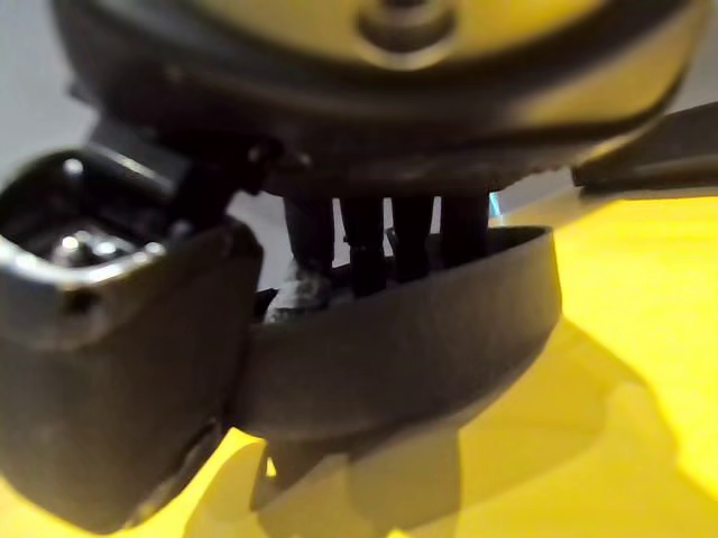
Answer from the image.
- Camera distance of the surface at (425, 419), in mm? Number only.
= 84
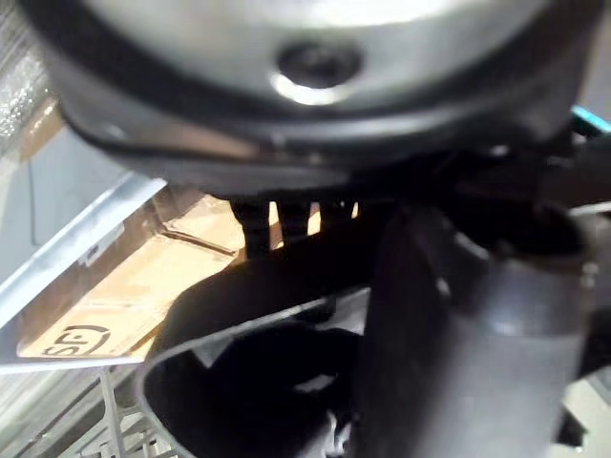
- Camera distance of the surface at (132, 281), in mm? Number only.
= 343
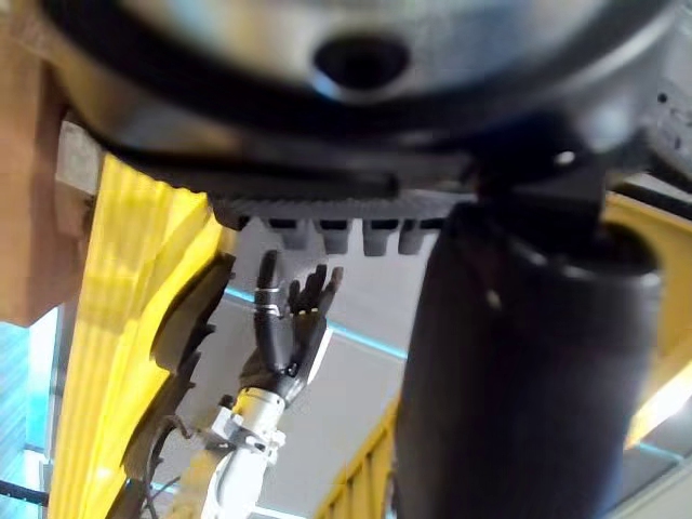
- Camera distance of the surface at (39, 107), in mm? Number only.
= 404
